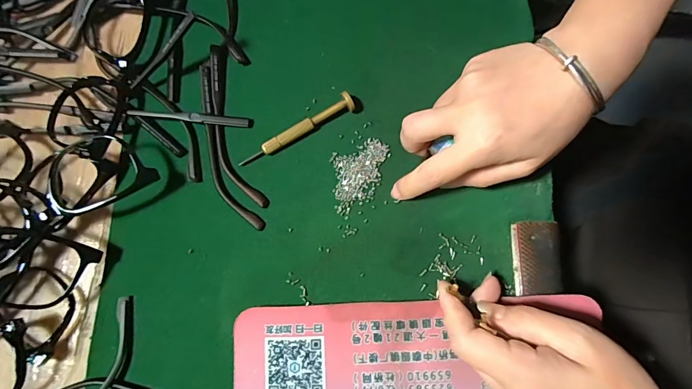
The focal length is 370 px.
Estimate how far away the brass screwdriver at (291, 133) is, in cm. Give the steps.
Edges: (238, 163), (356, 104)
True size parallel to the image plane ≈ 9.7 cm
Apparent size = √((356 - 238)² + (163 - 104)²) = 132 px
Distance = focal length × true size / apparent size = 370 × 9.7 / 132 = 27.2 cm
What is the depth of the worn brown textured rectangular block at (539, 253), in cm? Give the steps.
Edges: (532, 221), (537, 294)
True size parallel to the image plane ≈ 5.0 cm
Apparent size = √((537 - 532)² + (294 - 221)²) = 73 px
Distance = focal length × true size / apparent size = 370 × 5.0 / 73 = 25.3 cm
